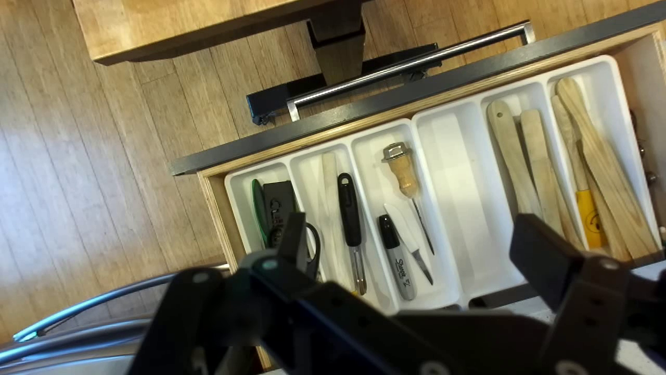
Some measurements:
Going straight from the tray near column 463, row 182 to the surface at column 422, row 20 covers 803 mm.
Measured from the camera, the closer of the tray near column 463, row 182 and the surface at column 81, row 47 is the tray near column 463, row 182.
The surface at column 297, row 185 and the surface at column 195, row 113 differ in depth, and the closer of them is the surface at column 297, row 185.
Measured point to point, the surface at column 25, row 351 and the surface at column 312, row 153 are 796 mm apart.
